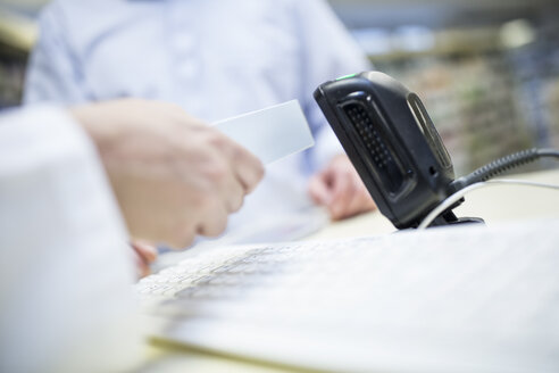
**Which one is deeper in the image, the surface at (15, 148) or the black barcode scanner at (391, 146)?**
the black barcode scanner at (391, 146)

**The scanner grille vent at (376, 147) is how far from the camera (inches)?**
11.7 in

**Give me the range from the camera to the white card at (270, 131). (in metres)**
0.311 m

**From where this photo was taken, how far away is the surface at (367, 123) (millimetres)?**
294 mm

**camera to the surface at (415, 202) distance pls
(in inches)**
11.6 in

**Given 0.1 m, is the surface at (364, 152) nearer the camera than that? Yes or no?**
no

